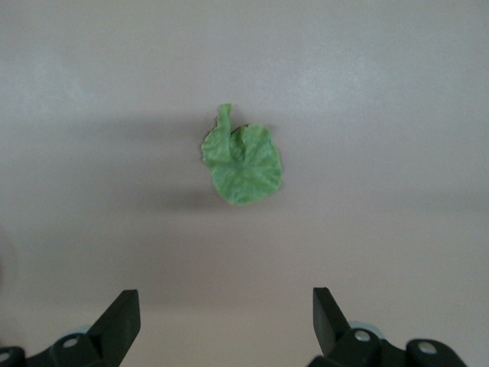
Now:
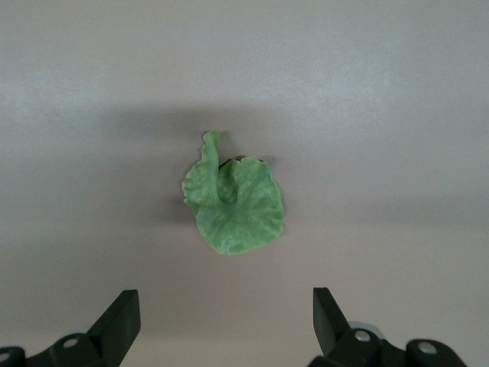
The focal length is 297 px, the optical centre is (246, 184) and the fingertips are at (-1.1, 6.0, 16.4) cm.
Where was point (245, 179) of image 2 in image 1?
[251, 141]
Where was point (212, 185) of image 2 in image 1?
[226, 145]
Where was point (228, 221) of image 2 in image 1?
[237, 176]
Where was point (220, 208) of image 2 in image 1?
[231, 165]
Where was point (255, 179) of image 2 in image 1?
[259, 141]
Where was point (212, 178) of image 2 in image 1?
[225, 139]
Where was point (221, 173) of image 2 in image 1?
[233, 137]
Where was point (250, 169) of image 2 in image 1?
[255, 133]
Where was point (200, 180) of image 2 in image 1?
[216, 142]
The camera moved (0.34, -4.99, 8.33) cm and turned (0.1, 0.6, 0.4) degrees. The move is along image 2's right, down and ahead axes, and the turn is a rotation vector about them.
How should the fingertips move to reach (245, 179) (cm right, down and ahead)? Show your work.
Same point in image 1: (251, 141)
Lens distortion: small
Corrected for the turn = (251, 141) rotated by (-0.1, -0.6, -0.4) degrees = (248, 142)
Disparity in y = 142 - 179 = -37 px
Pixels from centre = 142 - 184 = -42 px
Depth = (focal length * move down - pixels from centre * move ahead) / disparity = (297 * (-4.99) - (-42) * 8.33) / (-37) = (-1482.03 - (-349.86)) / (-37) = -1132.17 / (-37) = 30.6 cm
Right of the camera = (x - centre x) * depth / focal length = (245 - 246) * 30.6 / 297 = -0.1 cm
Down from the camera = (y - centre y) * depth / focal length = (179 - 184) * 30.6 / 297 = -0.5 cm
From the fingertips = (right, down, depth) - fingertips = (-0.1, -0.5, 30.6) - (-1.1, 6.0, 16.4) = (1.0, -6.5, 14.2) cm
Between the fingers? no
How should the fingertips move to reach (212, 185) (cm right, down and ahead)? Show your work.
Same point in image 1: (226, 145)
Lens distortion: small
Corrected for the turn = (226, 145) rotated by (-0.1, -0.6, -0.4) degrees = (223, 146)
Disparity in y = 146 - 185 = -39 px
Pixels from centre = 146 - 184 = -38 px
Depth = (focal length * move down - pixels from centre * move ahead) / disparity = (297 * (-4.99) - (-38) * 8.33) / (-39) = (-1482.03 - (-316.54)) / (-39) = -1165.49 / (-39) = 29.9 cm
Right of the camera = (x - centre x) * depth / focal length = (212 - 246) * 29.9 / 297 = -3.4 cm
Down from the camera = (y - centre y) * depth / focal length = (185 - 184) * 29.9 / 297 = 0.1 cm
From the fingertips = (right, down, depth) - fingertips = (-3.4, 0.1, 29.9) - (-1.1, 6.0, 16.4) = (-2.3, -5.9, 13.5) cm
Between the fingers? no
